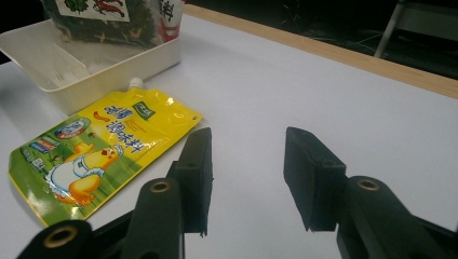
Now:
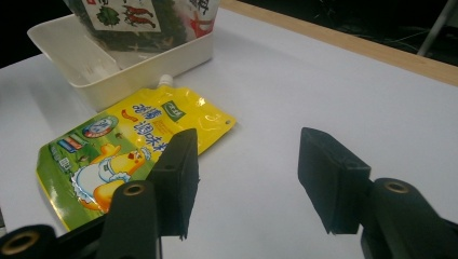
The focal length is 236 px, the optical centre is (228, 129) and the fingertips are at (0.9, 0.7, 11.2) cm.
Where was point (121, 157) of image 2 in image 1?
[94, 154]
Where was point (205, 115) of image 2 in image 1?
[174, 113]
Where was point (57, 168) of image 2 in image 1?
[31, 168]
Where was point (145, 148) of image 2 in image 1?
[117, 145]
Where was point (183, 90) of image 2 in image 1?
[152, 91]
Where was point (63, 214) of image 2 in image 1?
[39, 209]
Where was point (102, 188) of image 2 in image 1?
[76, 183]
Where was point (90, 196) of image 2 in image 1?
[65, 191]
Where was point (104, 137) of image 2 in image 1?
[77, 137]
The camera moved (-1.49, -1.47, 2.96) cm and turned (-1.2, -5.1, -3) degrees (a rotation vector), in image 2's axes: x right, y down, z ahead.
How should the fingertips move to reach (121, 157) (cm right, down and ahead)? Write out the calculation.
Match in image 1: (94, 154)
Lens distortion: small
Corrected for the turn = (94, 154) rotated by (1.2, 5.1, 3) degrees = (120, 142)
Parallax in y = 142 - 157 = -15 px
Pixels from centre = 142 - 129 = 13 px
Depth = (focal length * move down - pixels from centre * move ahead) / parallax = (236 * (-1.47) - 13 * 2.96) / (-15) = (-346.92 - 38.48) / (-15) = -385.4 / (-15) = 25.7 cm
Right of the camera: about -11.8 cm
Down from the camera: about 3.0 cm
From the fingertips = (right, down, depth) - fingertips = (-11.8, 3.0, 25.7) - (0.9, 0.7, 11.2) = (-12.7, 2.3, 14.5) cm
Between the fingers? no
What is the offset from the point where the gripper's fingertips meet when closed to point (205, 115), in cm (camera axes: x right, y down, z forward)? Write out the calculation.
Match in image 1: (174, 113)
Lens distortion: small
Corrected for the turn = (174, 113) rotated by (1.2, 5.1, 3) degrees = (197, 106)
Parallax in y = 106 - 115 = -9 px, too small to triangulate
Depth by eye: about 30.0 cm
Right of the camera = (x - centre x) * depth / focal length = (205 - 228) * 30.0 / 236 = -2.9 cm
Down from the camera = (y - centre y) * depth / focal length = (115 - 129) * 30.0 / 236 = -1.8 cm
From the fingertips = (right, down, depth) - fingertips = (-2.9, -1.8, 30.0) - (0.9, 0.7, 11.2) = (-3.8, -2.5, 18.8) cm
Between the fingers? no
